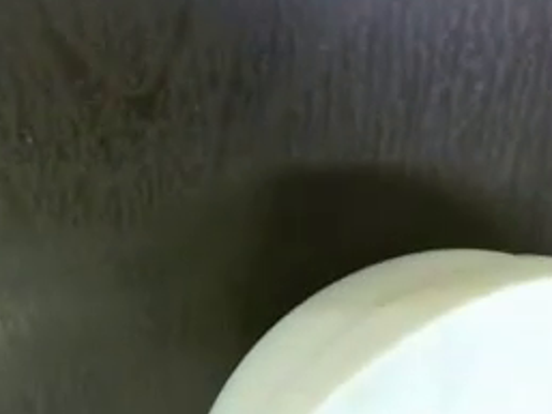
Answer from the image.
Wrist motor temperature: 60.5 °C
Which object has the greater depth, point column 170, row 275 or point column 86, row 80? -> point column 170, row 275
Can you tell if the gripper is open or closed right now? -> No, the gripper's state isn't clear
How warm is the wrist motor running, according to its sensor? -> The wrist motor temperature reads 60.5 °C.
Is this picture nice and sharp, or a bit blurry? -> A bit blurry
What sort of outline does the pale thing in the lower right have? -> Curved, like part of a circle
